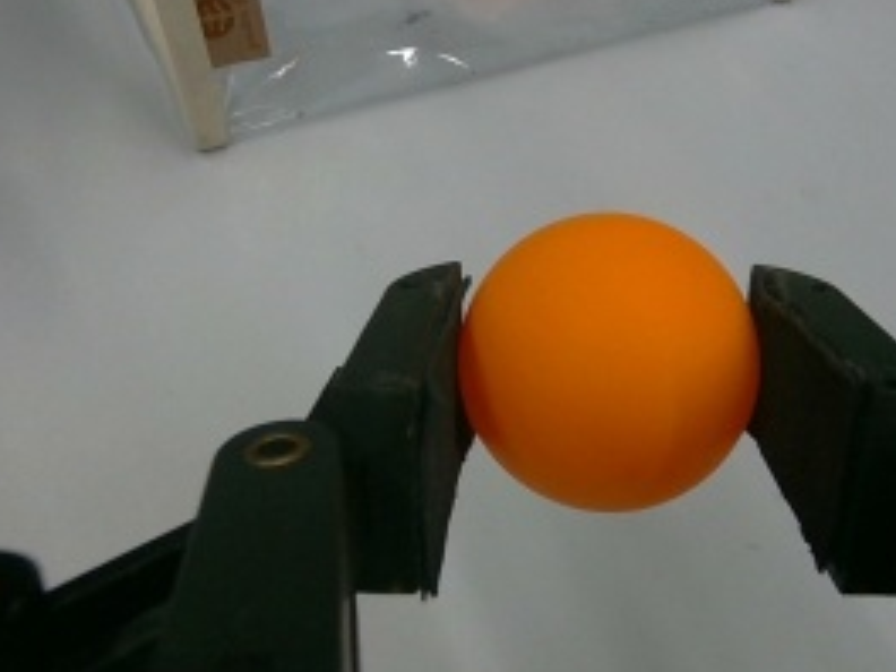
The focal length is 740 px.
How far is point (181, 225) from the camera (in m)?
0.226
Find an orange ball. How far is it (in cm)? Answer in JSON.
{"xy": [609, 368], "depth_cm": 7.3}
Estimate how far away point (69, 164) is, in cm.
23.0
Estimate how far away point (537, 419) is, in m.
0.074
